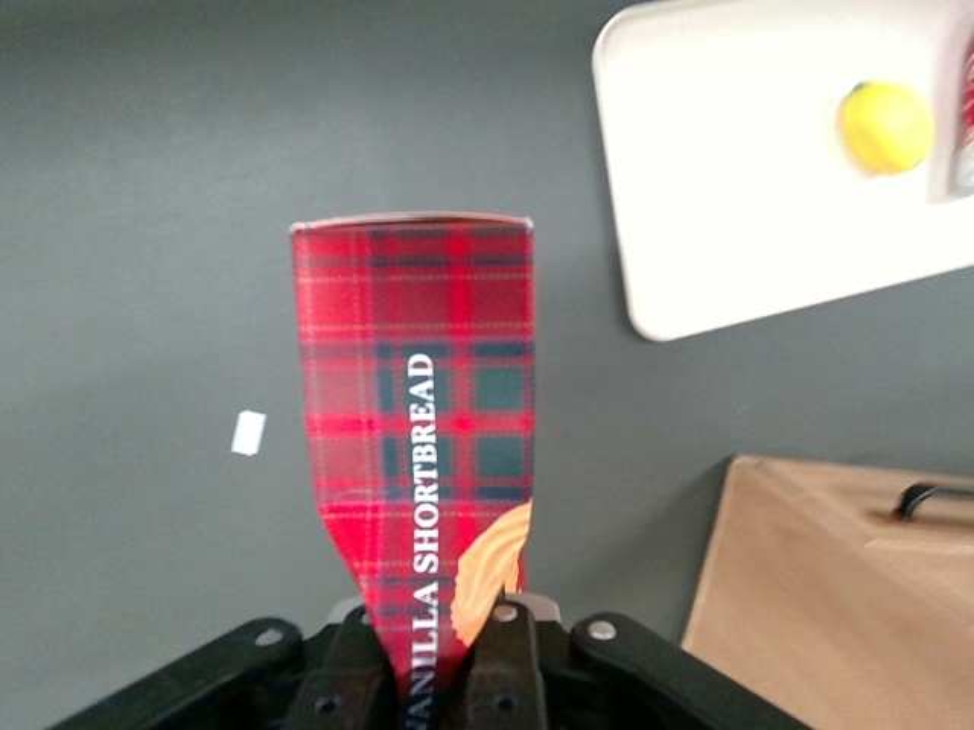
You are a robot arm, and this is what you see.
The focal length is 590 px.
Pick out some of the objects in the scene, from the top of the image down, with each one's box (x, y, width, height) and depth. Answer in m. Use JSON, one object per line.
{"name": "white tray", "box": [594, 0, 380, 341], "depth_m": 0.507}
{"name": "yellow lemon", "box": [840, 81, 94, 94], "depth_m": 0.469}
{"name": "white paper piece", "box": [231, 411, 35, 45], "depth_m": 0.487}
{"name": "wooden box", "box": [683, 456, 291, 274], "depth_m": 0.420}

